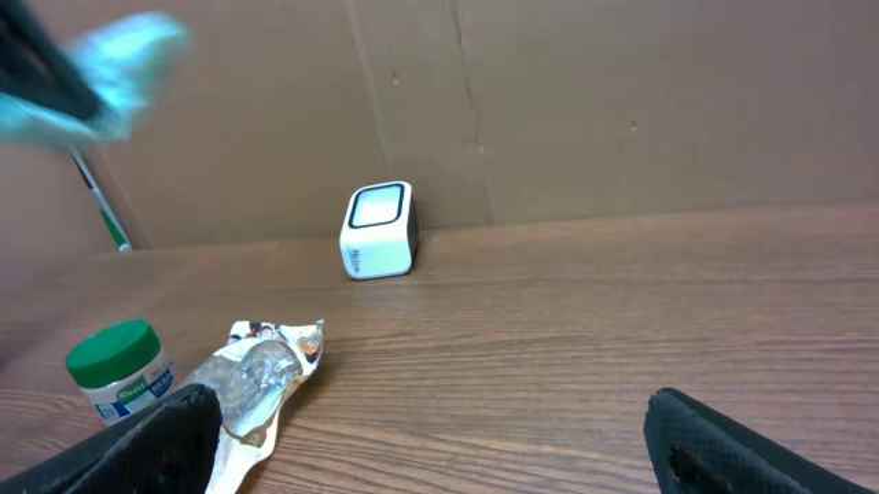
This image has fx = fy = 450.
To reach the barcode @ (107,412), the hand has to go left.
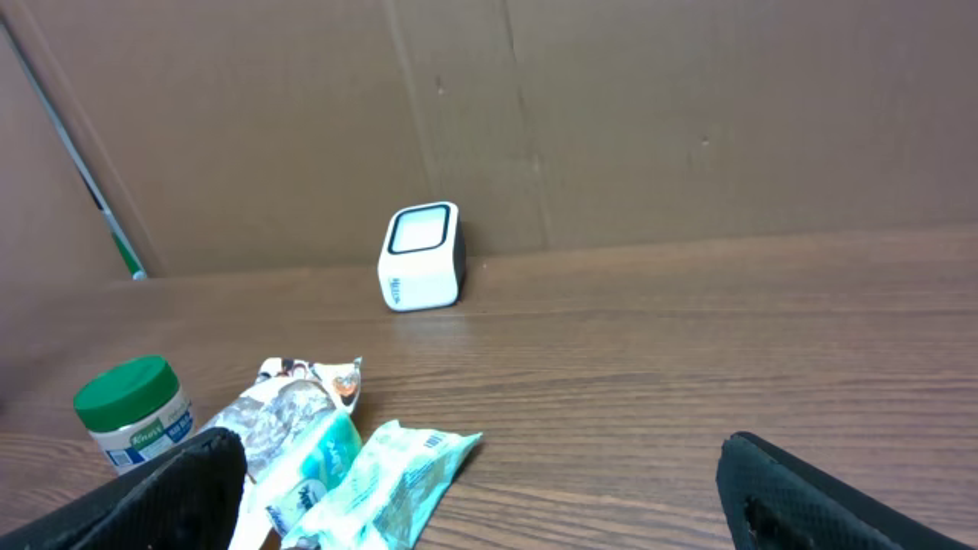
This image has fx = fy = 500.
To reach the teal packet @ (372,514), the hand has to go left.
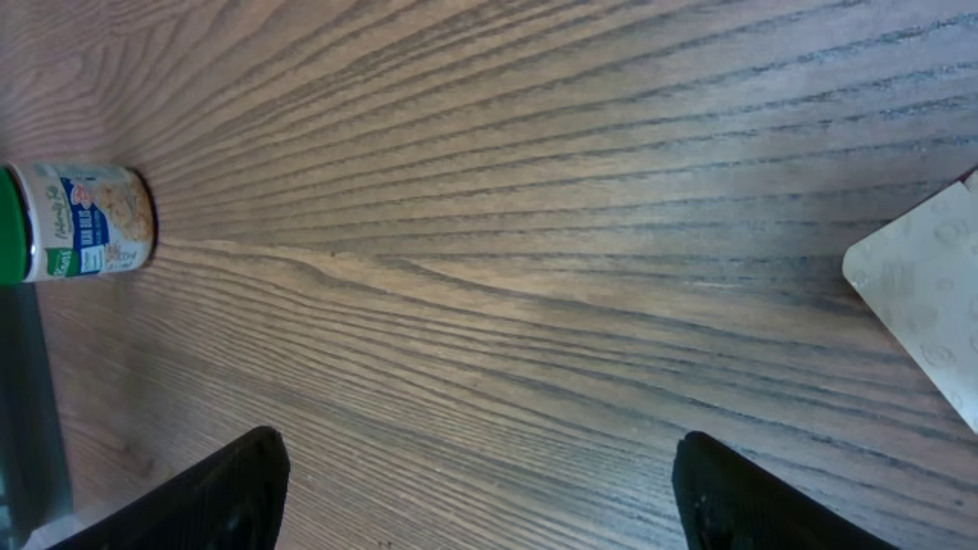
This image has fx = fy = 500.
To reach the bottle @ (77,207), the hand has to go left.
